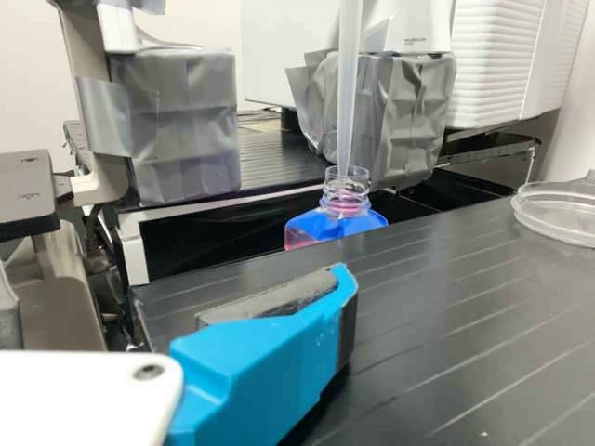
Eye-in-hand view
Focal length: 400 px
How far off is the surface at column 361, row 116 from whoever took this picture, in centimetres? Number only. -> 39.9
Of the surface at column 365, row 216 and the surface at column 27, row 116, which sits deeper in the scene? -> surface at column 27, row 116
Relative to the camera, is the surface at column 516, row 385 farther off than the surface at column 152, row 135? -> no
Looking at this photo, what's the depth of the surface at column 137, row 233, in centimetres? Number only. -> 32.8
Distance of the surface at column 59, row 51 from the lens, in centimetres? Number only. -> 84.4
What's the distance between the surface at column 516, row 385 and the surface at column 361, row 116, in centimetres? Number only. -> 29.4
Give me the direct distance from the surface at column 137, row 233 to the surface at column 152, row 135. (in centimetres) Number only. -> 8.0
